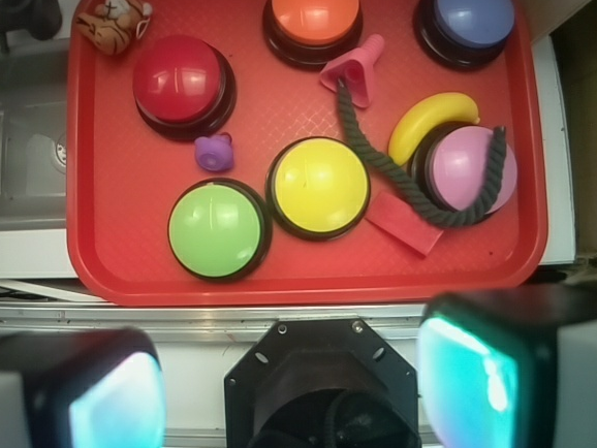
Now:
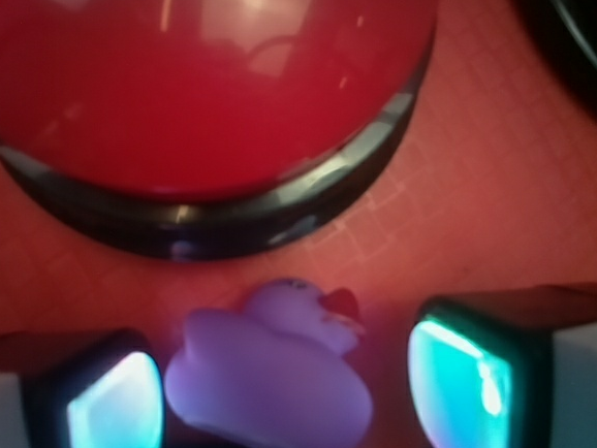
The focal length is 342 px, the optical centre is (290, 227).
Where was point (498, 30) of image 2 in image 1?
[263, 56]
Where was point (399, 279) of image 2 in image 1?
[247, 132]
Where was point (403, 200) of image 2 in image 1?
[244, 112]
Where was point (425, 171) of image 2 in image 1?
[248, 104]
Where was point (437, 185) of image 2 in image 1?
[252, 106]
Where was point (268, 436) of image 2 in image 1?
[211, 153]
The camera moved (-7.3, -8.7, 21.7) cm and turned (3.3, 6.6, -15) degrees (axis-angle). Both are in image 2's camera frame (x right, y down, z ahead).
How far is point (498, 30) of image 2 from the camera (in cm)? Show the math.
Match in image 1: (263, 56)
Lens distortion: too large to triangulate
Estimated depth ≈ 8.2 cm
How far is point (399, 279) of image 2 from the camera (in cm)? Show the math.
Match in image 1: (247, 132)
Lens distortion: small
With the camera's turn undone = (247, 132) rotated by (-3.3, -6.6, 15) degrees = (231, 138)
Disparity in x = 231 − 399 = -168 px
Pixels from centre = 231 − 290 = -59 px
Depth = (focal length × move right − pixels from centre × move ahead) ÷ disparity = (342 × (-7.3) − (-59) × 21.7) ÷ (-168) = (-2496.6 − (-1280.3)) ÷ (-168) = -1216.3 ÷ (-168) = 7.2 cm
